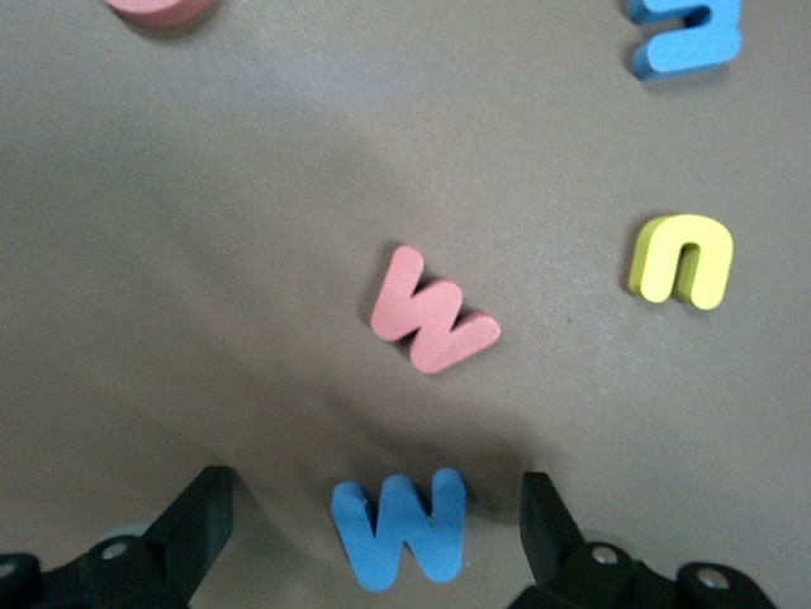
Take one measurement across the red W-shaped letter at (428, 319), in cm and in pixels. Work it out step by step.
Actual size ≈ 3.0 cm
Edges: (384, 280), (468, 356)
Apparent size = √((468 - 384)² + (356 - 280)²) = 113 px
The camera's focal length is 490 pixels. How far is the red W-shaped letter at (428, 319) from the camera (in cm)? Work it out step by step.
Depth = focal length · actual size / apparent size = 490 · 3.0 / 113 = 13.0 cm
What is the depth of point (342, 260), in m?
0.133
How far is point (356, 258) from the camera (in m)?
0.133
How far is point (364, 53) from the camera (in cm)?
12.5
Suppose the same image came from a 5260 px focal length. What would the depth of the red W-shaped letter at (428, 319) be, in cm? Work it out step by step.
Depth = focal length · actual size / apparent size = 5260 · 3.0 / 113 = 139.6 cm
